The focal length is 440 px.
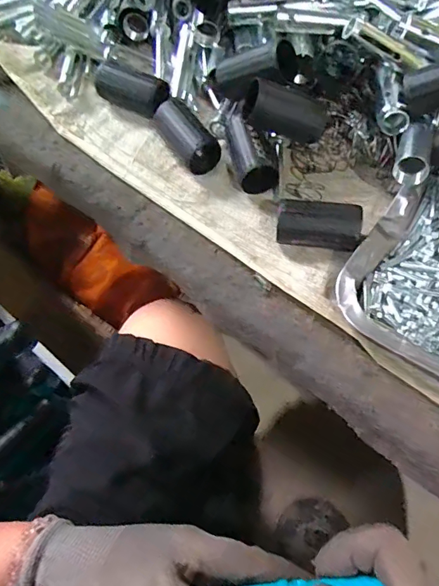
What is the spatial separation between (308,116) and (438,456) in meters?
0.285

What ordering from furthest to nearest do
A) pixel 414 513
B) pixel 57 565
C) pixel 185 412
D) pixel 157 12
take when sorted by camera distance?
pixel 414 513, pixel 157 12, pixel 185 412, pixel 57 565

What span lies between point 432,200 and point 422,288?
0.080 meters

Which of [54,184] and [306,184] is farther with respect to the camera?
[54,184]

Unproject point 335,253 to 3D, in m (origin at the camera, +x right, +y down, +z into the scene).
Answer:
(0.090, -0.030, 0.342)

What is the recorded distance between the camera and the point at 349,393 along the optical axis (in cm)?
29.3

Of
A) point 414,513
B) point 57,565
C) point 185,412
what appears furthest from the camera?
point 414,513

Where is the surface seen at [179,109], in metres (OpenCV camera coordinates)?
(-0.034, -0.156, 0.383)

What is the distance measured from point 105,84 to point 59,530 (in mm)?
368

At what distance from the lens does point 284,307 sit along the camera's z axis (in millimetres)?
324

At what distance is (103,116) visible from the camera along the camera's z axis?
0.425 metres

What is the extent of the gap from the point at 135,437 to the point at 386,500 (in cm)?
60.5

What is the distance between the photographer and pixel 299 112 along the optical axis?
1.254 ft

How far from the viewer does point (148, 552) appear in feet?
0.844

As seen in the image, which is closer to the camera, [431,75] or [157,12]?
[431,75]

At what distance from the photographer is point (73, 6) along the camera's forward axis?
0.465 m

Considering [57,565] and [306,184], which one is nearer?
[57,565]

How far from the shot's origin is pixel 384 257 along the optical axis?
1.069ft

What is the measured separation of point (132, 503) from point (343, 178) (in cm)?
32.8

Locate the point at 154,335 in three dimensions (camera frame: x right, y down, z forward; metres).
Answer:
(-0.062, 0.041, 0.422)

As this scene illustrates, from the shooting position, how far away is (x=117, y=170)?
1.272ft

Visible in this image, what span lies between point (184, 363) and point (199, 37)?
0.299m

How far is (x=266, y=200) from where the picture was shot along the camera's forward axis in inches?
14.73
